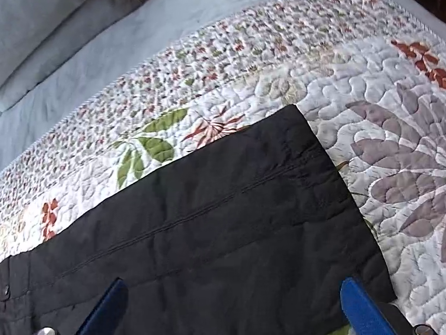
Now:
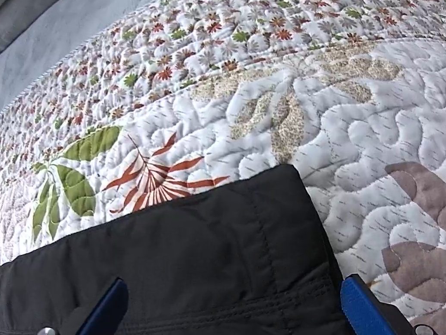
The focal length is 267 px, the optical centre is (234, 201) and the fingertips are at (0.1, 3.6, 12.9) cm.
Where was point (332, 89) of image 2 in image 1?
[312, 72]
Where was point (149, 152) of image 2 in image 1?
[211, 117]
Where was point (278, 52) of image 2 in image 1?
[280, 58]
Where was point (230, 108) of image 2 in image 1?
[257, 89]
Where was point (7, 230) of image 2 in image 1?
[86, 192]
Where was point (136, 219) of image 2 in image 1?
[207, 148]
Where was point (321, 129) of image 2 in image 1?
[308, 92]
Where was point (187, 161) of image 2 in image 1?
[235, 118]
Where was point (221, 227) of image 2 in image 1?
[261, 136]
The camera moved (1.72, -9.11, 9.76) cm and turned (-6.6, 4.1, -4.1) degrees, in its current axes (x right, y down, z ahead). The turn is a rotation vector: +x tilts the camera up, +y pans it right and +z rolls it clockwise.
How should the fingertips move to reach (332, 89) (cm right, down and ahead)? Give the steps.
Same point in image 1: (312, 72)
Lens distortion: too large to triangulate
Depth by eye ≈ 13.9 cm
Right of the camera ≈ 5.8 cm
Down from the camera ≈ -6.6 cm
Offset = (right, down, depth) - fingertips = (5.8, -6.6, 13.9) - (0.1, 3.6, 12.9) = (5.7, -10.2, 1.0) cm
Would the fingertips close on that exact spot? no
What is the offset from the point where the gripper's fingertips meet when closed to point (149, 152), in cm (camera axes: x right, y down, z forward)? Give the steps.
Same point in image 1: (211, 117)
Lens distortion: small
With the camera's turn undone = (211, 117) rotated by (6.6, -4.1, 4.1) degrees = (198, 79)
Shift in y = 79 - 152 = -73 px
Pixels from centre = 79 - 201 = -122 px
Depth = (focal length * move down - pixels from centre * move ahead) / shift = (267 * (-9.11) - (-122) * 9.76) / (-73) = (-2432.37 - (-1190.72)) / (-73) = -1241.65 / (-73) = 17.0 cm
Right of the camera ≈ -5.6 cm
Down from the camera ≈ -3.3 cm
Offset = (right, down, depth) - fingertips = (-5.6, -3.3, 17.0) - (0.1, 3.6, 12.9) = (-5.7, -6.9, 4.1) cm
Would the fingertips close on that exact spot? no
